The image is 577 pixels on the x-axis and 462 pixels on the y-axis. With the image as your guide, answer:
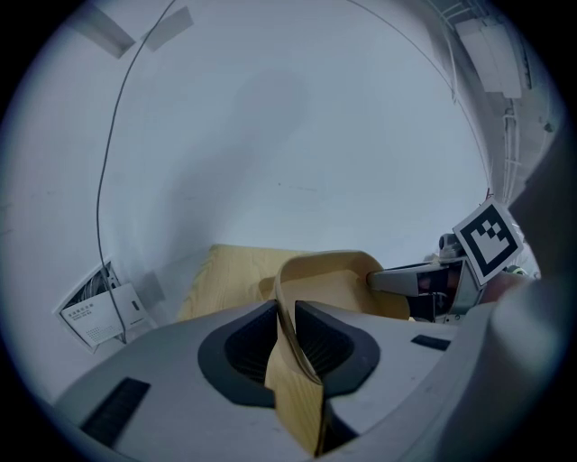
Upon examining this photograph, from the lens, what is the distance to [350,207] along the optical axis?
53.1 centimetres

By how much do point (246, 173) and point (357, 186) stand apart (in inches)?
16.63

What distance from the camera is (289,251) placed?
539 millimetres

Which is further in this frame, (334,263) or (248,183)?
(248,183)

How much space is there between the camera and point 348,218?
0.549 m

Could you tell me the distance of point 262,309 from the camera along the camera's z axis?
88 mm

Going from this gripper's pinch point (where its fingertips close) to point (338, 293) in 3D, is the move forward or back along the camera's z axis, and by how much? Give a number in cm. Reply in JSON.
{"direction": "forward", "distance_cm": 4.7}

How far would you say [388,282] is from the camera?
0.493 ft

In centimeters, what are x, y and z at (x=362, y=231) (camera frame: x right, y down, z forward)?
(35.1, 0.3, 59.1)

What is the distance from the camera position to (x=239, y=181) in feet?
1.356

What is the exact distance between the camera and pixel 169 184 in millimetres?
358

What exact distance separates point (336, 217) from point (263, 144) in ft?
1.245

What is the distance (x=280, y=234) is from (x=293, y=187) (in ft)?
0.587

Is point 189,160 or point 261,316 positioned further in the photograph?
point 189,160

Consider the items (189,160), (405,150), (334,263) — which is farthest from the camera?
(405,150)

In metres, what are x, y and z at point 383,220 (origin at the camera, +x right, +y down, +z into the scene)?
(0.475, -0.050, 0.595)

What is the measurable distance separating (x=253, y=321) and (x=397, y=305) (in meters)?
0.193

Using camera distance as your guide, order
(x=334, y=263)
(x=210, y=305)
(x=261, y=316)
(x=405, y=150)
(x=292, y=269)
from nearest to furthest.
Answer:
(x=261, y=316), (x=292, y=269), (x=334, y=263), (x=210, y=305), (x=405, y=150)

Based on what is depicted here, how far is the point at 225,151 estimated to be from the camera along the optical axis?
1.204ft

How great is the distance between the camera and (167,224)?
1.326 ft

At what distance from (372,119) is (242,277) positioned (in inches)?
29.04

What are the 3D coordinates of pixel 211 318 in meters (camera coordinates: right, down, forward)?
(-0.045, 0.053, 0.066)

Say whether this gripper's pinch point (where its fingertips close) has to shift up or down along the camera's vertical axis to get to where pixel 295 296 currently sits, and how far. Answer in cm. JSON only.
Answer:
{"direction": "down", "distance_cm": 2.0}

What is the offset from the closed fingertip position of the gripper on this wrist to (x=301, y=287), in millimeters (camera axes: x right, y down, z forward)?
(8, 12, 40)

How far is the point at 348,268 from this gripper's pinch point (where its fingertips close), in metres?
0.106

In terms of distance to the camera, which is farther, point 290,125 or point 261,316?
point 290,125

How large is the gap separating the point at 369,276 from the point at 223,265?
375mm
